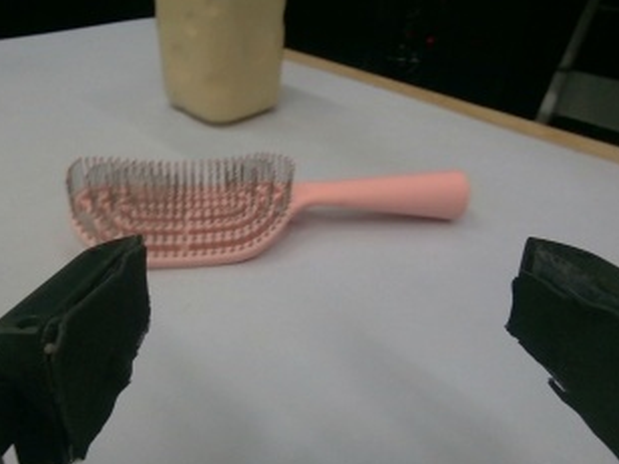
> The spot at (x=165, y=141) vs the spot at (x=599, y=153): is the first one nearer the camera?
a: Yes
b: No
a
> Pick the nearer of the spot at (x=362, y=155) and the spot at (x=511, y=67).
a: the spot at (x=511, y=67)
b: the spot at (x=362, y=155)
b
> Q: distance between the spot at (x=599, y=153) and the spot at (x=29, y=414)?
a: 977 mm
b: 455 mm
b
